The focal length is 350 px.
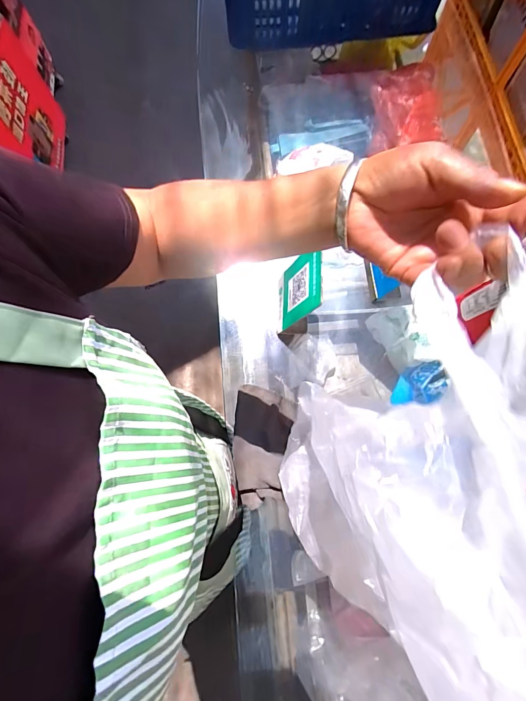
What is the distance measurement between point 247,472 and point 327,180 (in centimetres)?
43.1

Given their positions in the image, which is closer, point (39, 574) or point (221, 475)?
point (39, 574)

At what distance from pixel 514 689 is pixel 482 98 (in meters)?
1.156

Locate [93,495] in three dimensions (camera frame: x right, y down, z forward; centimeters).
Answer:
(-9.2, 7.9, 19.0)

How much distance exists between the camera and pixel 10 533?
148 mm

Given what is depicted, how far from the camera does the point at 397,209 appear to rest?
0.741 ft

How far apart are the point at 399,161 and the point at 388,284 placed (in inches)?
16.86

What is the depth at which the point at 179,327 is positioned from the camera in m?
1.405

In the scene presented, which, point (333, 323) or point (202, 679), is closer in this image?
point (333, 323)

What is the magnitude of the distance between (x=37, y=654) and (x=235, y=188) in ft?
0.989

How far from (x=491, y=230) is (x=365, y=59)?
105.6cm

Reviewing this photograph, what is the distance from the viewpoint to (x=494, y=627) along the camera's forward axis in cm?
15.1

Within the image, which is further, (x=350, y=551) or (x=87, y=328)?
(x=350, y=551)

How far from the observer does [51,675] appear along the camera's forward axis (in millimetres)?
146

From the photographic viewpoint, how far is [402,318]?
672mm

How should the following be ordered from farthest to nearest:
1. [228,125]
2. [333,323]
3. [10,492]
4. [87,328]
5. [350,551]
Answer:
1. [228,125]
2. [333,323]
3. [350,551]
4. [87,328]
5. [10,492]

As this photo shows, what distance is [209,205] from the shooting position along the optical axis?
11.64 inches

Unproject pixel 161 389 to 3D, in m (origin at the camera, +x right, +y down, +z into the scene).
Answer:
(-0.079, 0.030, 0.270)

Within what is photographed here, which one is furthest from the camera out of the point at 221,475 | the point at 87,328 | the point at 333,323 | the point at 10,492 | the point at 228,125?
the point at 228,125

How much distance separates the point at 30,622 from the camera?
0.146 meters

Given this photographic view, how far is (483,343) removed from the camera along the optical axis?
0.649ft

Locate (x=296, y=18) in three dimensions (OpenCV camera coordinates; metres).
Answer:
(0.082, -0.805, 0.845)

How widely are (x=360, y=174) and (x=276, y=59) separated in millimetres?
1091
